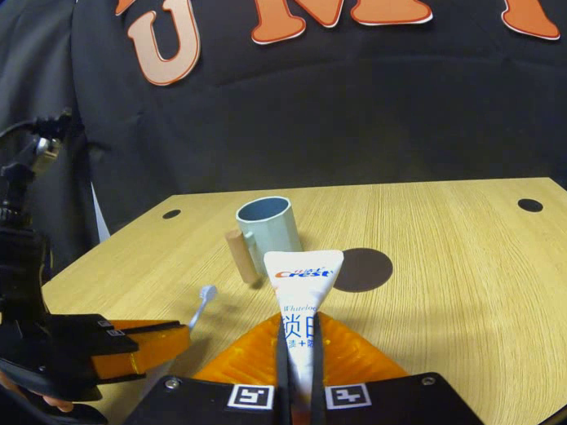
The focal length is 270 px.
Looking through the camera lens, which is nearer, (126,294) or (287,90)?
(126,294)

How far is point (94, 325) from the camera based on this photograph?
15.4 cm

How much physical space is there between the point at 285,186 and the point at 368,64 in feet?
1.275

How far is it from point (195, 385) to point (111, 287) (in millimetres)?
445

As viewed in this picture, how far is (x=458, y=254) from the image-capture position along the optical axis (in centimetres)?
29.4

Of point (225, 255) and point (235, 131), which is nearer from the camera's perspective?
point (225, 255)

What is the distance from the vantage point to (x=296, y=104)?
497 millimetres

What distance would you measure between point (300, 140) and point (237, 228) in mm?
255

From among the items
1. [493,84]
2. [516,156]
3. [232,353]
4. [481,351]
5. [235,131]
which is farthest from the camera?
[235,131]

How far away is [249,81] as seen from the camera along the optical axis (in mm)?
495

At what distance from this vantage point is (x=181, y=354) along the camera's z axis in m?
0.244

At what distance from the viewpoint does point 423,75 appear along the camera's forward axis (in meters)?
0.355

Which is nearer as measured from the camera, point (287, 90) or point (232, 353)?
point (232, 353)

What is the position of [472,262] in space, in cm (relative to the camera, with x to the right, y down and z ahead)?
(24.8, 7.8, 27.2)

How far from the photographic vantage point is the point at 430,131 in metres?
0.428

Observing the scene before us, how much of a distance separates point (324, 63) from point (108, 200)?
87.9 cm

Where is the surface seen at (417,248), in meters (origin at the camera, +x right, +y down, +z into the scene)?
(0.190, 0.060, 0.334)

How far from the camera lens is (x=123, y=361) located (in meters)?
0.140

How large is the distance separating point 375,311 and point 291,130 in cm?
44.5

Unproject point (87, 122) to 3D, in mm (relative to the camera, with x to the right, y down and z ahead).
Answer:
(-687, -341, 658)

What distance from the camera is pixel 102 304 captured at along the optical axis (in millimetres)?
344

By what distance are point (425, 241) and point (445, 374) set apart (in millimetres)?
230

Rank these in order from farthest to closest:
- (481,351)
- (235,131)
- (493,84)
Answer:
(235,131), (493,84), (481,351)
